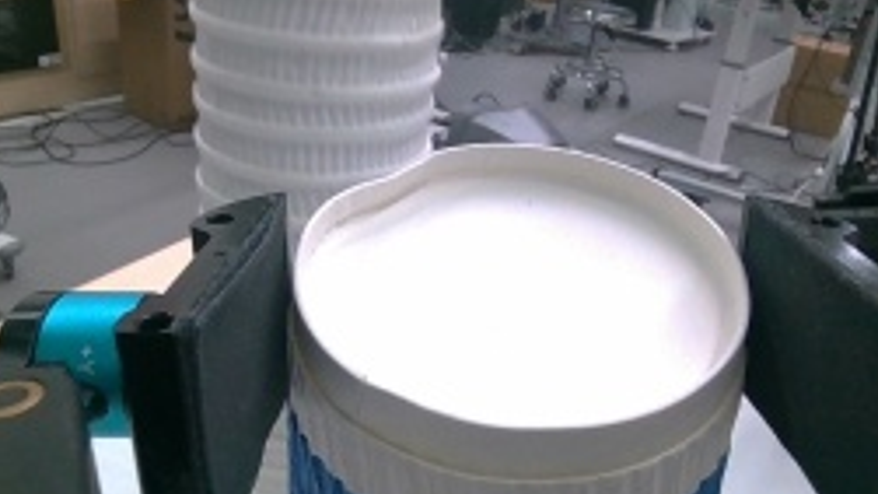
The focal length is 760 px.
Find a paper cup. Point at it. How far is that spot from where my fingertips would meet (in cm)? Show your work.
Where the fingertips would meet: at (509, 291), depth ≈ 11.4 cm
Paper cup: at (522, 289), depth ≈ 9.8 cm
Forward = object depth - fingertip depth = 9.8 - 11.4 = -1.6 cm
Right of the fingertips ≈ 0.0 cm
Down from the fingertips ≈ -0.1 cm
Distance = sqrt(forward^2 + right^2 + down^2) = sqrt((-1.6)^2 + 0.0^2 + (-0.1)^2) = 1.6 cm
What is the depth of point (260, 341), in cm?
8.8
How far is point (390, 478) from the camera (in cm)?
8.0
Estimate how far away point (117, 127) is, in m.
2.56
